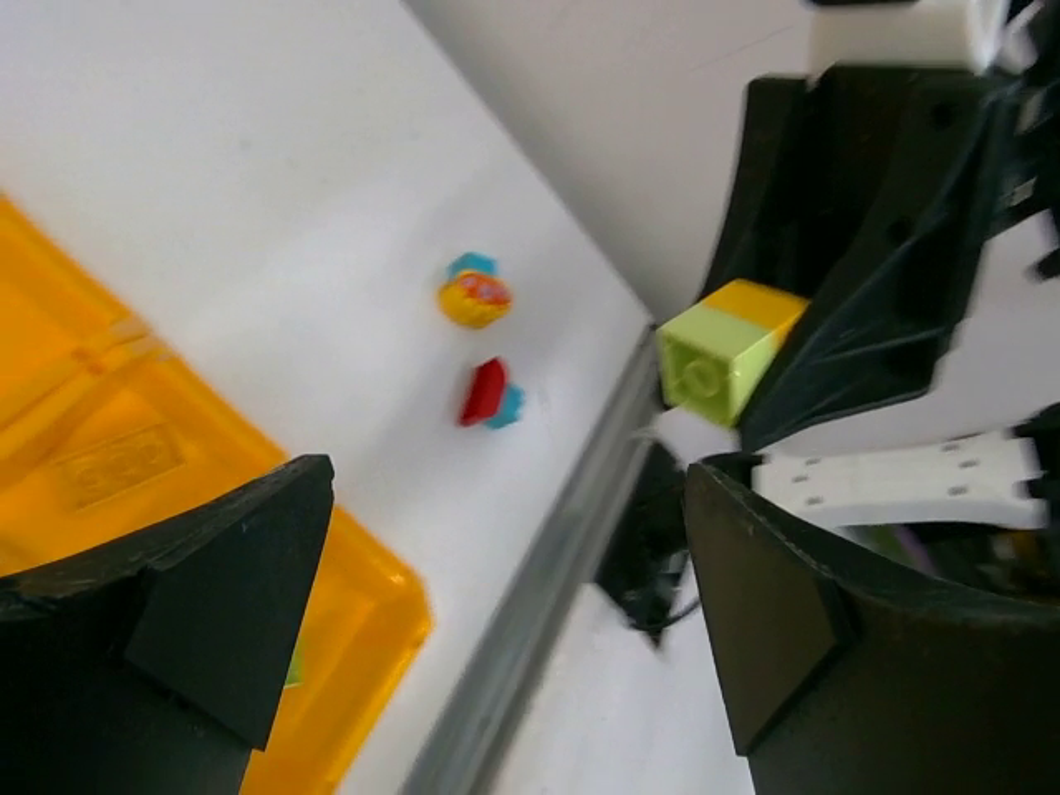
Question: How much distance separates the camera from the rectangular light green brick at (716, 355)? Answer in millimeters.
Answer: 203

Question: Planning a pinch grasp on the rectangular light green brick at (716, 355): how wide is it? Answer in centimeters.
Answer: 3.5

